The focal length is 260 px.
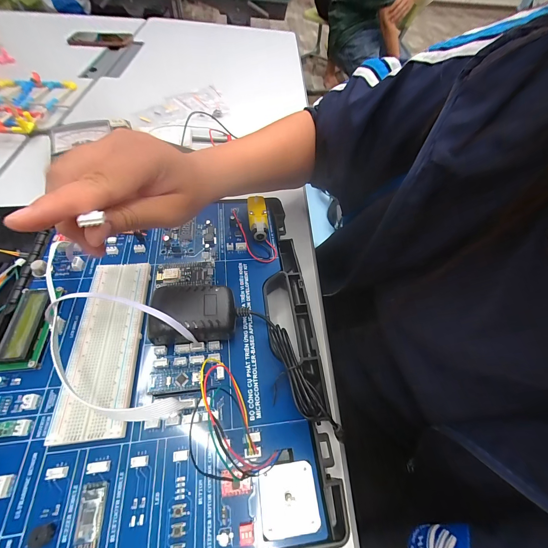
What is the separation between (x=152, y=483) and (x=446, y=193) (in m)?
0.296

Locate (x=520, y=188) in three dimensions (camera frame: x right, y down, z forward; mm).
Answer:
(142, -49, 155)

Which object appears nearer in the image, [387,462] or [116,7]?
[387,462]

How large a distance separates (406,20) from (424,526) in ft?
5.589

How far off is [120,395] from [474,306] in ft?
0.936

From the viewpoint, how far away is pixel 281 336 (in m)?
0.256

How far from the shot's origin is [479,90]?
6.40 inches

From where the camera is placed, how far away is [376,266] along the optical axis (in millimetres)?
253

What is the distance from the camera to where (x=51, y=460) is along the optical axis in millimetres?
193

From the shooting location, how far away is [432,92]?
0.200 meters

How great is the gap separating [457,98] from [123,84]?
3.328 feet

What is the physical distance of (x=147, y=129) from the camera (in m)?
0.498

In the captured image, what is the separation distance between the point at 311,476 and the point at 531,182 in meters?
0.246

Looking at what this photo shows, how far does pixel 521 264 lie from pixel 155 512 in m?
0.297

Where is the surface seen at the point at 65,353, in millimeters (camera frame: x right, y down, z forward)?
(-188, 72, 232)

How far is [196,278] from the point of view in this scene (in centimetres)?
27.9

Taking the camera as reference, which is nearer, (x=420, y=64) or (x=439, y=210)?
(x=439, y=210)

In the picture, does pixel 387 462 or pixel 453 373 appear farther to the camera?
pixel 387 462

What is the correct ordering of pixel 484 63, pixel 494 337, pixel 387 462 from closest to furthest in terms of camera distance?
1. pixel 484 63
2. pixel 494 337
3. pixel 387 462

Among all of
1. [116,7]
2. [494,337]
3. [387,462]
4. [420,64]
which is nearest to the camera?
[494,337]

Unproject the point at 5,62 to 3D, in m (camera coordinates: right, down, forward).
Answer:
(-0.612, -0.481, 0.580)

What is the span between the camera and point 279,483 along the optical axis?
0.202 meters

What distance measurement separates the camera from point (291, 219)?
412 mm
